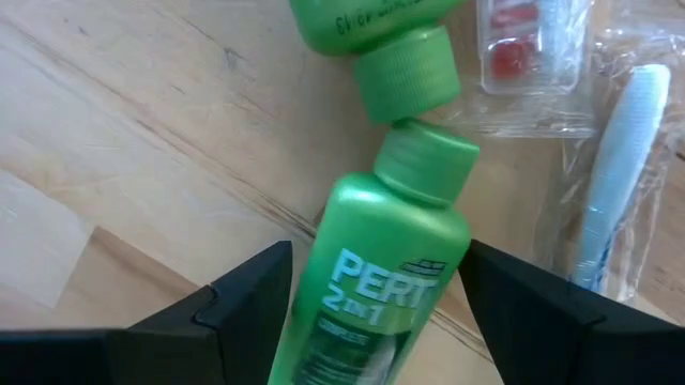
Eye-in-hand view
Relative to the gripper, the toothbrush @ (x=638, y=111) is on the right.
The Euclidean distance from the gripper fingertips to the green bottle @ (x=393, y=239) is 30mm.
